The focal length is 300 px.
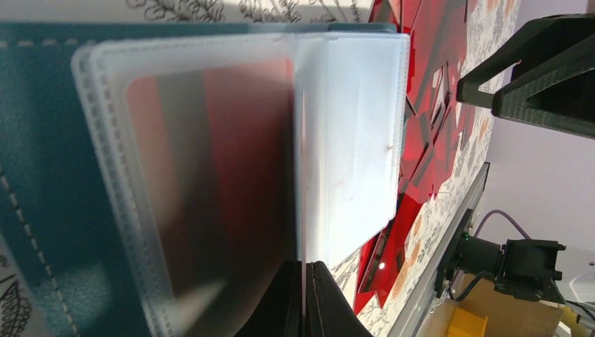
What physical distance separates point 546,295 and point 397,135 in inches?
17.87

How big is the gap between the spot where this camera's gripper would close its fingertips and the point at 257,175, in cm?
3.5

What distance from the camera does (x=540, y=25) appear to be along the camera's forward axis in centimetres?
19.8

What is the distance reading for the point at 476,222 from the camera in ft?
2.467

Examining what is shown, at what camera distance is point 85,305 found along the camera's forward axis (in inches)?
2.65

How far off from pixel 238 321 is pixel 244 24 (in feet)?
0.317

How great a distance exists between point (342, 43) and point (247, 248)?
0.080m

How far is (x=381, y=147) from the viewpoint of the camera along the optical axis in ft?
0.480

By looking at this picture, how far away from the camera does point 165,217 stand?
0.077 meters

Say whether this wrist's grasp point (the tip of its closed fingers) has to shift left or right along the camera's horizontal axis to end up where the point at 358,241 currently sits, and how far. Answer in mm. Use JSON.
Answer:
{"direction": "right", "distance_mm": 30}

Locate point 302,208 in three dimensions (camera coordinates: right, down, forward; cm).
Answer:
(0.1, 1.6, 12.0)

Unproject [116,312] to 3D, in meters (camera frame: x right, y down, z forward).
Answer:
(-0.045, 0.035, 0.073)

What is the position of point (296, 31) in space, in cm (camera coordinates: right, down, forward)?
(-0.1, -4.5, 10.1)

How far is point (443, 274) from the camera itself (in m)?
0.463

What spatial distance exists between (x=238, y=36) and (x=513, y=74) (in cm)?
22.1

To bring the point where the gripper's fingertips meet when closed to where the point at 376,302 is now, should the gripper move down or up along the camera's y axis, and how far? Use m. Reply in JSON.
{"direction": "down", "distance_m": 0.078}

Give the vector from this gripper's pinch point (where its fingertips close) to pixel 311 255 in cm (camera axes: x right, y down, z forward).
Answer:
(0.4, 0.4, 3.6)

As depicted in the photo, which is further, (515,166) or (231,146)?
(515,166)

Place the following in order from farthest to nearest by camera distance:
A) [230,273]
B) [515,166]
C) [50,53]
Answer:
[515,166] → [230,273] → [50,53]

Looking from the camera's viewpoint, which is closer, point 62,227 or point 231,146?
point 62,227

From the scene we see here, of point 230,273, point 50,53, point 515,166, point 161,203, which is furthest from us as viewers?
point 515,166

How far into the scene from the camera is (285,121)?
102 millimetres

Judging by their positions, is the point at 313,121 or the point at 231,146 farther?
the point at 313,121

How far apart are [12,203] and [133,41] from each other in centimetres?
3.8

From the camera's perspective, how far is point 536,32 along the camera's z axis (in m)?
0.195

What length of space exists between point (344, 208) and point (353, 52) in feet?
0.220

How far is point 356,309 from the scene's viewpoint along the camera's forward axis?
0.213 meters
